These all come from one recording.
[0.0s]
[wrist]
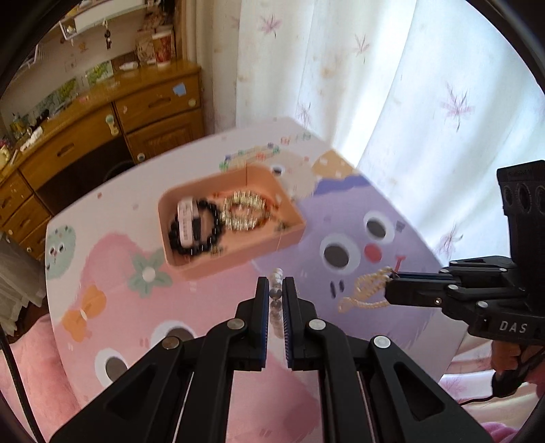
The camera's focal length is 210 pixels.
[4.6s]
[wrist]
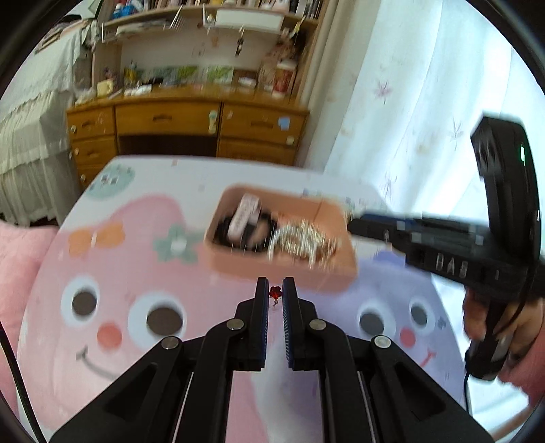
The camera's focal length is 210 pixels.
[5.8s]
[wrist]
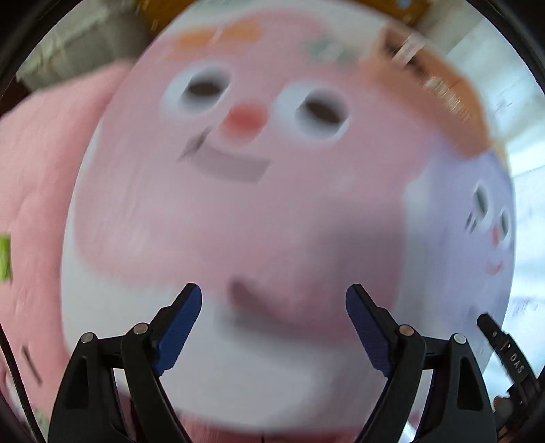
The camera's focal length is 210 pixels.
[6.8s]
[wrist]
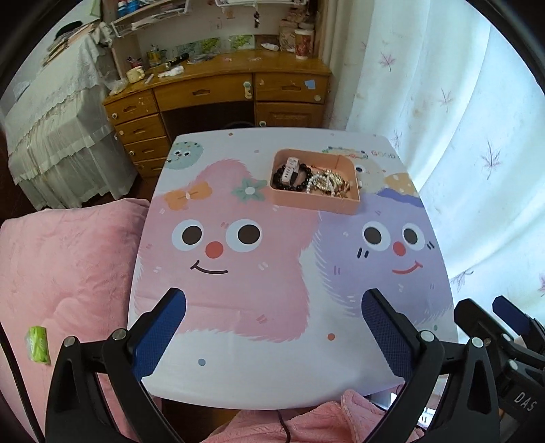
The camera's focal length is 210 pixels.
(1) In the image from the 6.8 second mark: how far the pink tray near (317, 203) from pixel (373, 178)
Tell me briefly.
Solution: Around 19.7 cm.
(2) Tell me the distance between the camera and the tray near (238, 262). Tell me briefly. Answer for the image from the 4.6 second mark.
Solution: The depth is 22.1 cm.
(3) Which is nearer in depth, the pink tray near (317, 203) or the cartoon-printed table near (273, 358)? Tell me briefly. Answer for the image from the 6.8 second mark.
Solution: The cartoon-printed table is closest.
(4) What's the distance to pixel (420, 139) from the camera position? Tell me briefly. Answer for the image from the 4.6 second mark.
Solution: Its depth is about 31.6 cm.
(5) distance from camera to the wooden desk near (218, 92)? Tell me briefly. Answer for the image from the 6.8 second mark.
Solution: Depth: 79.4 cm.
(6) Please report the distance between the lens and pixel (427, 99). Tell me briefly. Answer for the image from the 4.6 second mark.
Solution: I'd say 27.0 cm.
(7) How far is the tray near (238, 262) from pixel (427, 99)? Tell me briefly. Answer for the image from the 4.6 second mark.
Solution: About 46.4 cm apart.
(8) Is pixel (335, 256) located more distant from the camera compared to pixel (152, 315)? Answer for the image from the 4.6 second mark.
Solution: yep
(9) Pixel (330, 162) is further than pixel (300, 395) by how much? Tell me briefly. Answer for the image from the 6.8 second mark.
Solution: It's 20.5 cm farther away.
